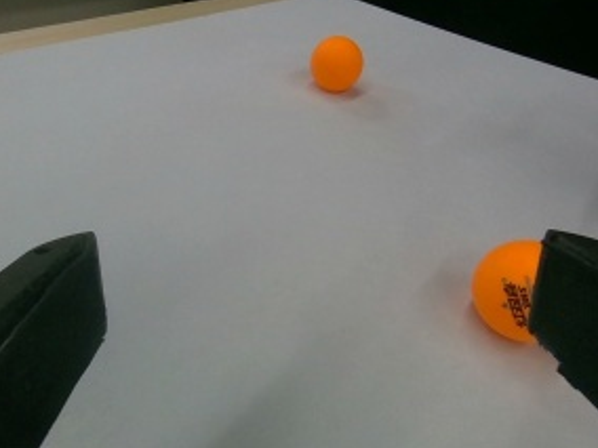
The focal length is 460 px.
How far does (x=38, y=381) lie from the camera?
2.50 inches

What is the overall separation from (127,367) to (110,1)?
1640 millimetres

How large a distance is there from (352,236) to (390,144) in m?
0.102

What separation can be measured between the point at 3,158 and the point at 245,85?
0.177 metres

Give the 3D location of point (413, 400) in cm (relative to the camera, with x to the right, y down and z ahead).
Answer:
(4.1, 6.4, 16.8)

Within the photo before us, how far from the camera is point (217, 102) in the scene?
0.321 meters

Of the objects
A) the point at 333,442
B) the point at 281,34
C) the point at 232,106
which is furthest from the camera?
the point at 281,34

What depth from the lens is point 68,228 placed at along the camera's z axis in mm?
208

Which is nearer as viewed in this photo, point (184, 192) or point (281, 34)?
point (184, 192)

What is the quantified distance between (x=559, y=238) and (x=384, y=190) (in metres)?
0.186

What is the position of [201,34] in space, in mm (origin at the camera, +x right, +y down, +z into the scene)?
(-90, -174, 413)

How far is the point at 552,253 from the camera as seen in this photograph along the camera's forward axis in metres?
0.081

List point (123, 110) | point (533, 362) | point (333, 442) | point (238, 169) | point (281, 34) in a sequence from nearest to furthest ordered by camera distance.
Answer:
point (333, 442), point (533, 362), point (238, 169), point (123, 110), point (281, 34)

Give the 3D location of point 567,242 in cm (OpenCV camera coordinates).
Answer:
(4.5, 0.3, 8.0)

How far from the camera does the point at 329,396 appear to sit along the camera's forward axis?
0.539 ft

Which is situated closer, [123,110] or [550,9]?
[123,110]

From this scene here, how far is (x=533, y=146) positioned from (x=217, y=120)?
0.731 ft

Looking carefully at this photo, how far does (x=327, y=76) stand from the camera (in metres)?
0.339

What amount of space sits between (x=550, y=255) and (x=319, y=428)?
104 mm

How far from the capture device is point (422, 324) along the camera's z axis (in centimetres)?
19.5

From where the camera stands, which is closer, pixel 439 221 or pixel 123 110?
pixel 439 221

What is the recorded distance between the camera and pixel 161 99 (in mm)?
312

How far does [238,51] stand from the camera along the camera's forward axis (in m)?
0.396
